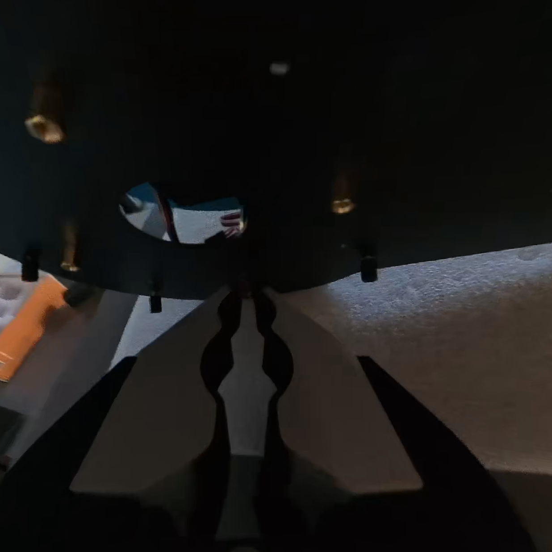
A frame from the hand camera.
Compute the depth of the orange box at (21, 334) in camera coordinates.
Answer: 87cm.
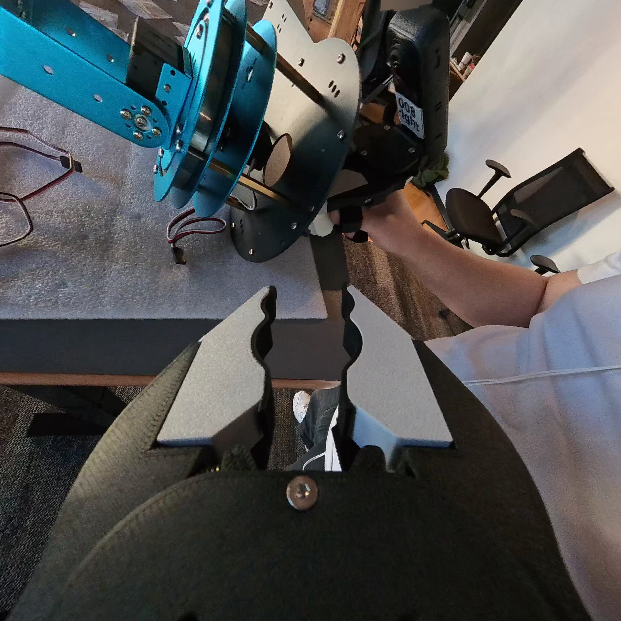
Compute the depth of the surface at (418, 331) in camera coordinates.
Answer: 181cm.
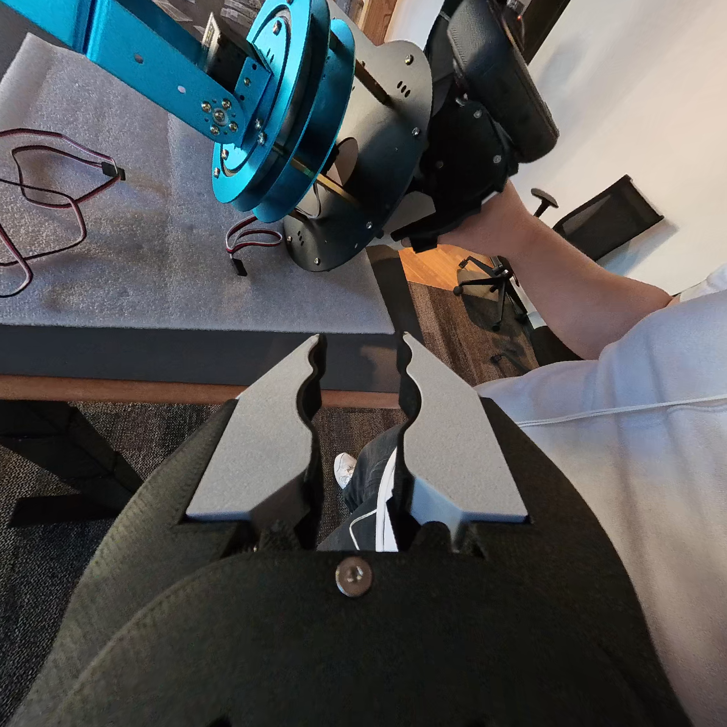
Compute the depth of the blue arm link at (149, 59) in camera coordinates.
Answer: 14cm.
